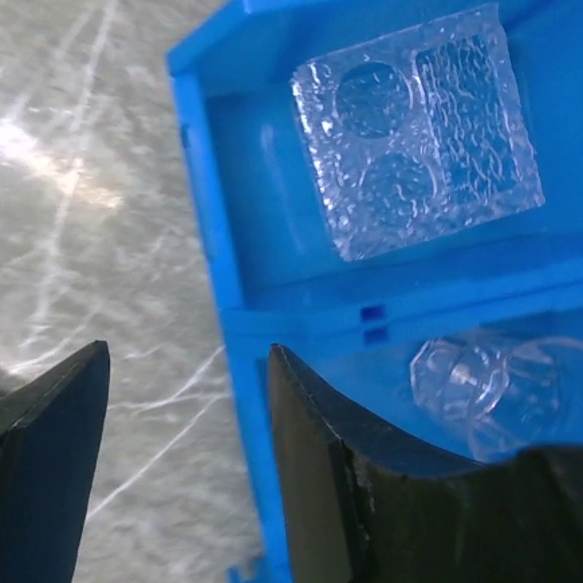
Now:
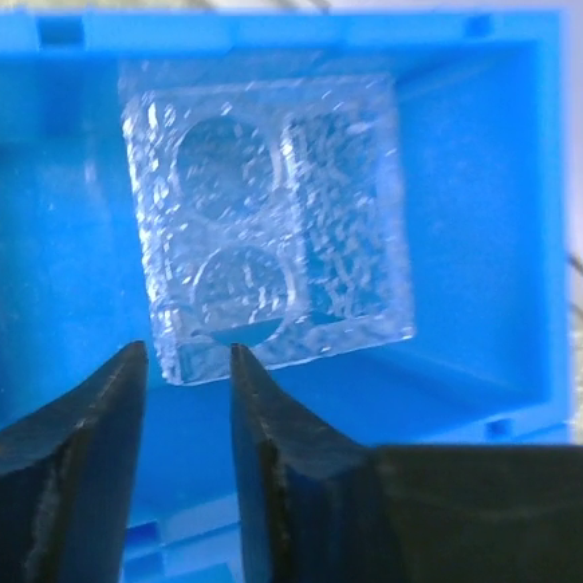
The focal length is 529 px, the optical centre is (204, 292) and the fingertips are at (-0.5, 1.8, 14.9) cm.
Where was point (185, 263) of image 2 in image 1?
[352, 172]
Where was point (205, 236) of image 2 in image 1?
[363, 150]
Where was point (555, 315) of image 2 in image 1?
out of view
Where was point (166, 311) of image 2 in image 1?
[342, 207]
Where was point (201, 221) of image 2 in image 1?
[359, 140]
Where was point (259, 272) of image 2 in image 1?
[407, 170]
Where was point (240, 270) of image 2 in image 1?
[392, 170]
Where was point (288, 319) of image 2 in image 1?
[435, 202]
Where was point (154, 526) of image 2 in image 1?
[381, 307]
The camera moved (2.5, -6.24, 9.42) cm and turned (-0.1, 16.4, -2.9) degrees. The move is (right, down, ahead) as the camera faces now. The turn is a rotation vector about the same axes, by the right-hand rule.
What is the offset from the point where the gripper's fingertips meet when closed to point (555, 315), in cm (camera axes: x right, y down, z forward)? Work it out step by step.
Same point in image 1: out of view, so can't triangulate
Depth ~ 19.4 cm
Right of the camera = (x - centre x) * depth / focal length = (555 - 204) * 19.4 / 529 = 12.9 cm
Down from the camera = (y - centre y) * depth / focal length = (315 - 292) * 19.4 / 529 = 0.8 cm
Offset = (right, down, depth) - fingertips = (12.9, 0.8, 19.4) - (-0.5, 1.8, 14.9) = (13.4, -1.0, 4.5) cm
Between the fingers? no
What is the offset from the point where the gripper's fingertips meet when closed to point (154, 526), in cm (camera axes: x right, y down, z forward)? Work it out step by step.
Same point in image 1: (381, 307)
Lens distortion: small
With the camera's turn undone = (381, 307) rotated by (0.1, -16.4, 2.9) degrees = (223, 310)
Parallax in y = 310 - 526 = -216 px
Pixels from centre = 310 - 292 = 18 px
Depth = (focal length * move down - pixels from centre * move ahead) / parallax = (529 * (-6.24) - 18 * 9.42) / (-216) = (-3300.96 - 169.56) / (-216) = -3470.52 / (-216) = 16.1 cm
Right of the camera = (x - centre x) * depth / focal length = (154 - 204) * 16.1 / 529 = -1.5 cm
Down from the camera = (y - centre y) * depth / focal length = (526 - 292) * 16.1 / 529 = 7.1 cm
Offset = (right, down, depth) - fingertips = (-1.5, 7.1, 16.1) - (-0.5, 1.8, 14.9) = (-1.0, 5.3, 1.2) cm
Between the fingers? no
